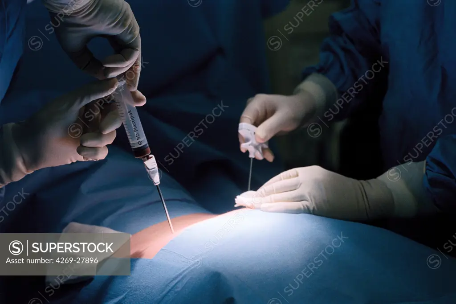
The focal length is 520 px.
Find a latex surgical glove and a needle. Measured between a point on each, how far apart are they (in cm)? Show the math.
Latex surgical glove: pixel (342, 193), depth ≈ 67.0 cm
Needle: pixel (165, 209), depth ≈ 63.6 cm
Difference in the image plane ≈ 22.5 cm
Depth difference = 67.0 − 63.6 = 3.4 cm
Total distance = √(difference in the image plane² + depth difference²) = √(22.5² + 3.4²) = 22.8 cm
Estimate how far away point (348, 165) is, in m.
0.847
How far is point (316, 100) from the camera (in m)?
0.838
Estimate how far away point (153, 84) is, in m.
0.789
